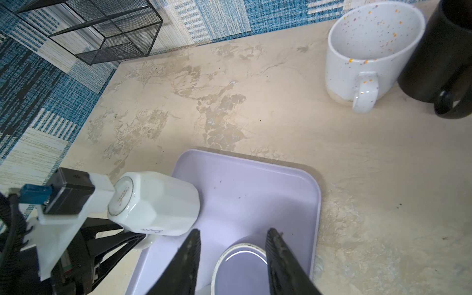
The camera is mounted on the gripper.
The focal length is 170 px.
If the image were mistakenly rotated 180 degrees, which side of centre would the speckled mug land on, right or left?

Left.

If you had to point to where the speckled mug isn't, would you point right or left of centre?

Left.

